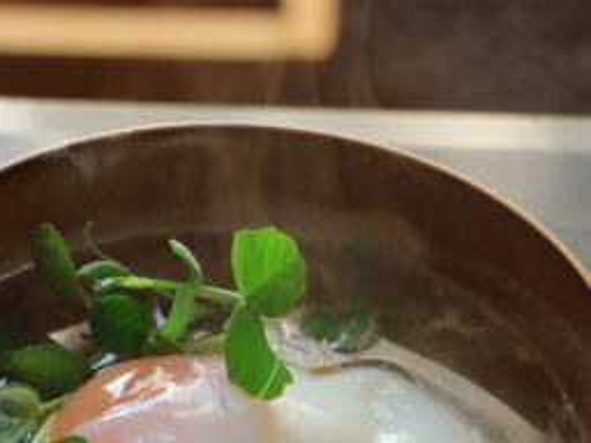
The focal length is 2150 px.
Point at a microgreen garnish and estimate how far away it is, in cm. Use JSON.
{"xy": [116, 335], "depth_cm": 33.1}
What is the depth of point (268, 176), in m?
0.347
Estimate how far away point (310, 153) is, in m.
0.342
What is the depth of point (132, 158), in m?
0.348
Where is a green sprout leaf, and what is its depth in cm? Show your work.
Pixel: (183, 294)
Edge pixels: (174, 340), (188, 250)
Span in pixels = sqrt((188 - 174)**2 + (340 - 250)**2) = 91 px
Actual span ~ 1.4 cm
Depth = focal length * actual span / span in pixels = 2150 * 1.4 / 91 = 33.1 cm
